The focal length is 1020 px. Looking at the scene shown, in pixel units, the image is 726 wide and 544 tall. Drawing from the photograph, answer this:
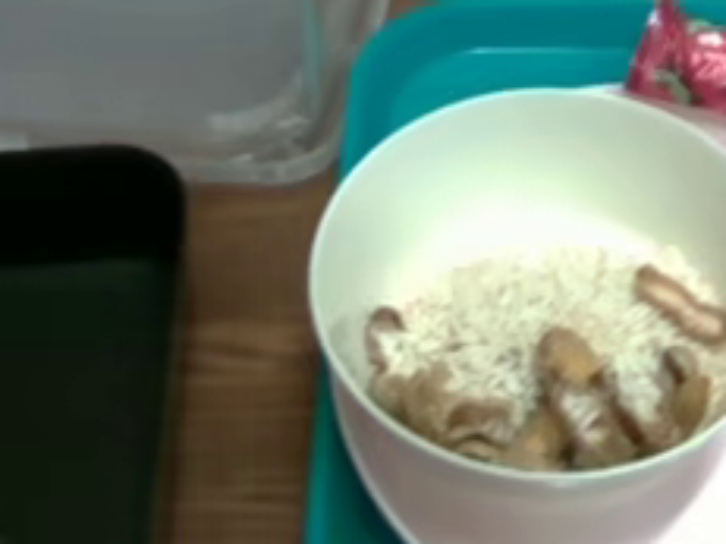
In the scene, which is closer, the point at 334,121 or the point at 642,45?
the point at 642,45

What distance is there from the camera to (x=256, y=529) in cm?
27.3

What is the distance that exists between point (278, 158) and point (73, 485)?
0.12 m

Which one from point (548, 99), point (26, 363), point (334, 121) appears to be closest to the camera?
point (548, 99)

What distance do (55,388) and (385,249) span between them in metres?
0.10

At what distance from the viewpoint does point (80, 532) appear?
27.3cm

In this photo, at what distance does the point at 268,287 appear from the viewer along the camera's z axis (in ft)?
1.05

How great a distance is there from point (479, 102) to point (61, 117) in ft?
0.51

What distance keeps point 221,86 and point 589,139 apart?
0.389ft

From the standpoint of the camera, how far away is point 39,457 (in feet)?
0.94

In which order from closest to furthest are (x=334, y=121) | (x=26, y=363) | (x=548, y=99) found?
(x=548, y=99)
(x=26, y=363)
(x=334, y=121)

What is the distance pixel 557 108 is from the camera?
0.28 m

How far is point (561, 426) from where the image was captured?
0.794 feet

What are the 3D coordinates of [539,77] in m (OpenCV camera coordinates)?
(0.064, -0.071, 0.361)

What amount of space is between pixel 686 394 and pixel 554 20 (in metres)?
0.17

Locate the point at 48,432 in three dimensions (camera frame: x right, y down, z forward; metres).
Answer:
(-0.083, 0.042, 0.292)

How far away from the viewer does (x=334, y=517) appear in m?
0.26

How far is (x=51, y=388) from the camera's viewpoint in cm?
30.1

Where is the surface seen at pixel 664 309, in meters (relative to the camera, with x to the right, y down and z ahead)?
(0.080, 0.010, 0.263)

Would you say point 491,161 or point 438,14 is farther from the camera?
point 438,14

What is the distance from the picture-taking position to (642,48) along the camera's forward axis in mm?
296

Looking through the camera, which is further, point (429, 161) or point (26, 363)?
point (26, 363)

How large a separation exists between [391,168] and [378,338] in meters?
0.05
